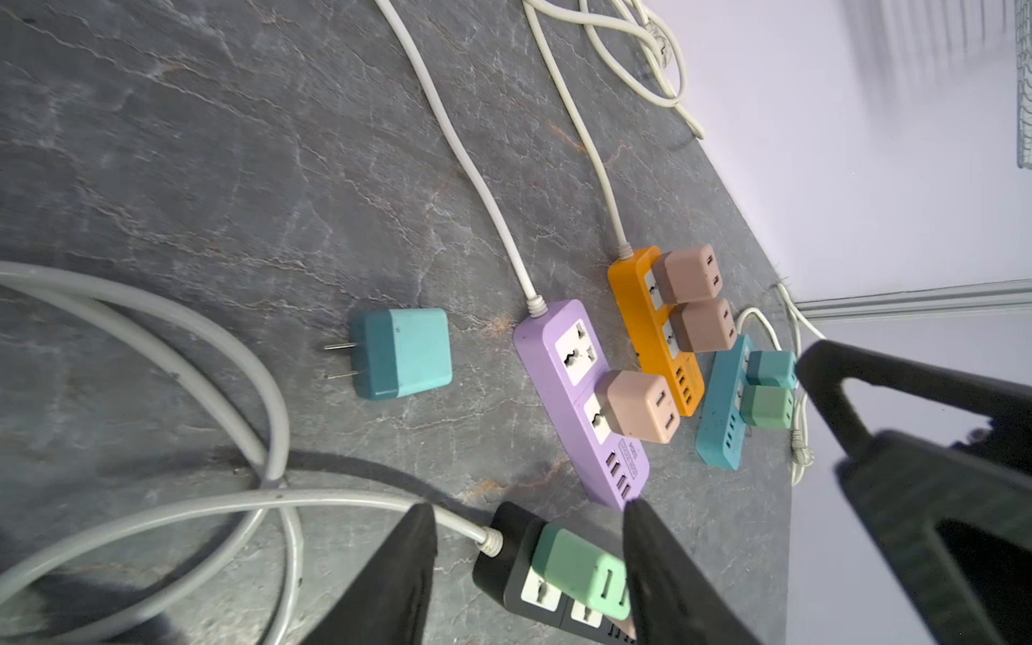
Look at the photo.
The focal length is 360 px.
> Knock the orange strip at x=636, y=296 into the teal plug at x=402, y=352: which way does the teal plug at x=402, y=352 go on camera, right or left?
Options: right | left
left
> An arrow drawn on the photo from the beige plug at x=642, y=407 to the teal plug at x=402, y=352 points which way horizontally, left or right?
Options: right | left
left
